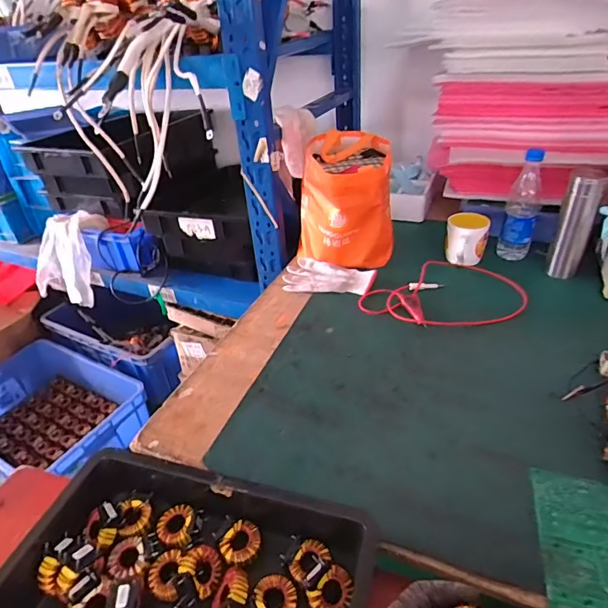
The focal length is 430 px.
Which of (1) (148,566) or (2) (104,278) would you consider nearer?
(1) (148,566)

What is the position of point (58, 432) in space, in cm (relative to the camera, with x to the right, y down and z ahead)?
(-84.8, 44.3, 149.4)

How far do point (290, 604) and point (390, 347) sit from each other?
415 millimetres

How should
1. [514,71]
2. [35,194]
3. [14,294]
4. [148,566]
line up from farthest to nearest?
[14,294] > [35,194] > [514,71] > [148,566]

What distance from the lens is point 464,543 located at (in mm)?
471

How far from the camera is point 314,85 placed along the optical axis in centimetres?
131.8

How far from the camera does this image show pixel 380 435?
579 millimetres

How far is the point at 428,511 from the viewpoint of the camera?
0.503 metres

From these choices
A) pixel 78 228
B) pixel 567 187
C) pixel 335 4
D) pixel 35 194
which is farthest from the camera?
pixel 35 194

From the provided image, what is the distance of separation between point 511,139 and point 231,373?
0.869 meters

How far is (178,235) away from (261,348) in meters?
0.572

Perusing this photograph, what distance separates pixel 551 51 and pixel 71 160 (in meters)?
1.226

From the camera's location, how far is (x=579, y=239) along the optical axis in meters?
0.824

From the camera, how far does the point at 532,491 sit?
20.07 inches

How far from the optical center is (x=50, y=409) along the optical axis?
1.580 metres

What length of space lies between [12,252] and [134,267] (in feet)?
1.918

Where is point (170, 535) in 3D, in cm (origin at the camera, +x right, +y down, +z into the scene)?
(-15.7, 27.2, 50.9)

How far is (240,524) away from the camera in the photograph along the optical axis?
510 mm

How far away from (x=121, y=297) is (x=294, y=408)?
87.8 centimetres

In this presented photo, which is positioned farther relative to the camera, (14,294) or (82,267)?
(14,294)

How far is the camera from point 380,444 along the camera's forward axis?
56.7 centimetres

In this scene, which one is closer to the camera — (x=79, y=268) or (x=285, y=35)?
(x=285, y=35)

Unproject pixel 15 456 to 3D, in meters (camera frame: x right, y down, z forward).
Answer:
(-0.944, 0.500, 1.414)
